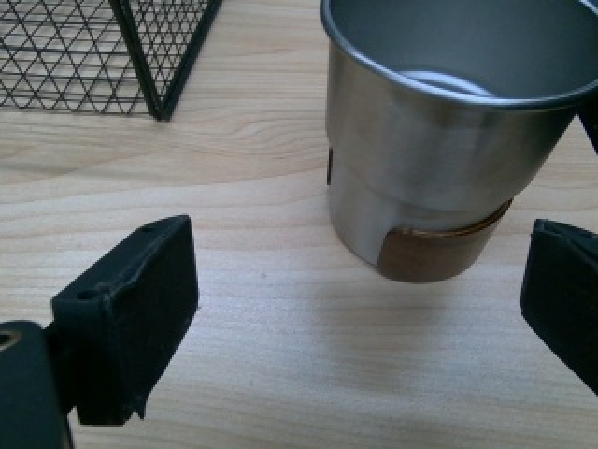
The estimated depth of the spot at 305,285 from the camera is 15.3cm.
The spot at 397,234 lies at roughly 13.1cm from the camera.
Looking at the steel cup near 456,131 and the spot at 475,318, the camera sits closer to the steel cup near 456,131.
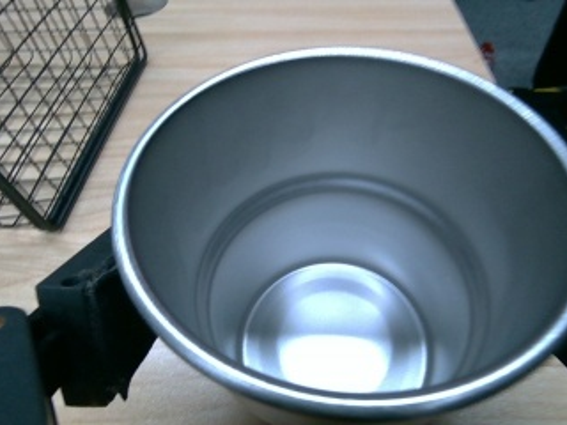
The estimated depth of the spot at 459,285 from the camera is 9.3cm.
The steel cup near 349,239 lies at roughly 11.4cm from the camera.
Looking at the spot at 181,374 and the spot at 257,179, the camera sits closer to the spot at 257,179.
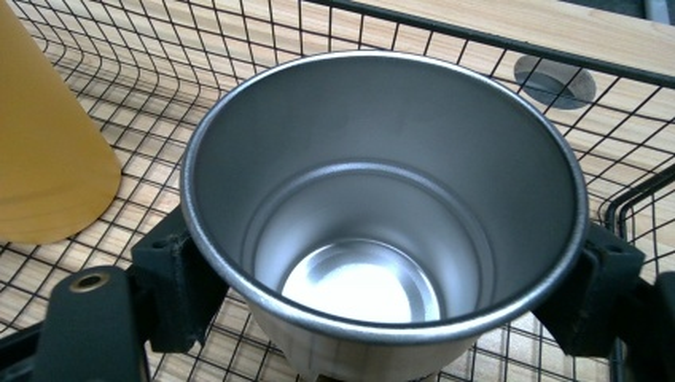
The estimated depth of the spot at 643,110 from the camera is 20.4cm.
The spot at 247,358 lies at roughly 13.6cm from the camera.
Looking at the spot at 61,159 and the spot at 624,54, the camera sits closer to the spot at 61,159.
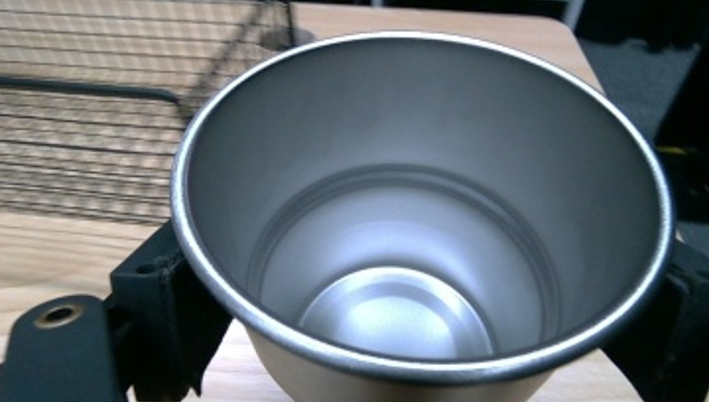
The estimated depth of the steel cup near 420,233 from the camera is 12.0cm.
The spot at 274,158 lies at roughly 9.1cm from the camera.
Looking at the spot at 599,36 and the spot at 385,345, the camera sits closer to the spot at 385,345.
